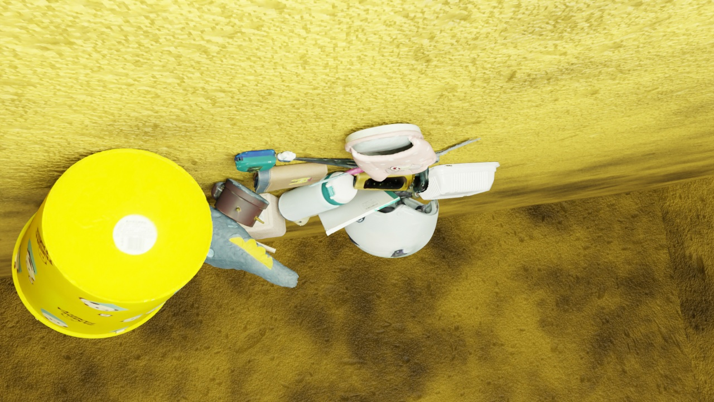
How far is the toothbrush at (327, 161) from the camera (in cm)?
79.4
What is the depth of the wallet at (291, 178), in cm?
85.1
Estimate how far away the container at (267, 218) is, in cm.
112.7
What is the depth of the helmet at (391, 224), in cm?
129.6
